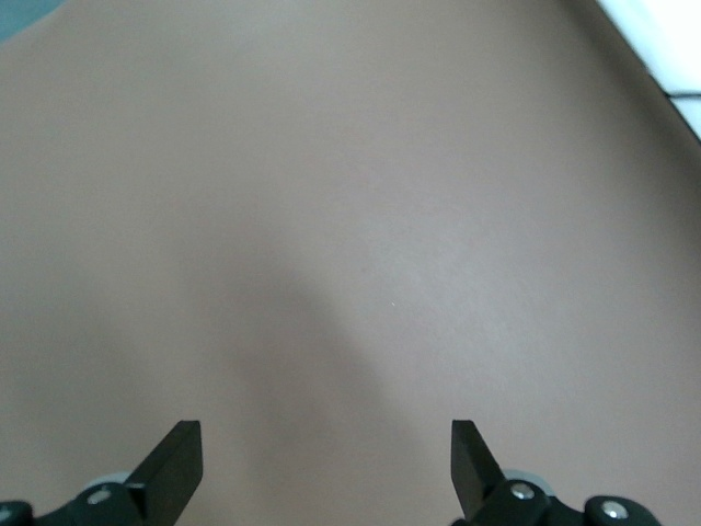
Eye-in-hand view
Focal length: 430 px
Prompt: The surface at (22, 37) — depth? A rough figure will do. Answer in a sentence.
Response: From the lens, the surface at (22, 37) is about 19 inches away.

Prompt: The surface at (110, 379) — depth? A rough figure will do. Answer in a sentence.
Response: The surface at (110, 379) appears at a camera distance of 18 inches.

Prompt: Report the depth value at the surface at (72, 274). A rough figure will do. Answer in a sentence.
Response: From where the picture was taken, the surface at (72, 274) is about 18 inches away.

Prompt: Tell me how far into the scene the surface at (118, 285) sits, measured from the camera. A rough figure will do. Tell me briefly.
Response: The depth at the surface at (118, 285) is 18 inches.

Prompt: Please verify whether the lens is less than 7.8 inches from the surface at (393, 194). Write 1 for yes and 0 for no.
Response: 0

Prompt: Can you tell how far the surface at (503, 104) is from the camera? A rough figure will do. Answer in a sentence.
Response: In camera coordinates, the surface at (503, 104) has a depth of 17 inches.

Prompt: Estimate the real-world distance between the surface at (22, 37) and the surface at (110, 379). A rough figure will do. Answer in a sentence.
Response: As the crow flies, the surface at (22, 37) to the surface at (110, 379) is 16 inches.

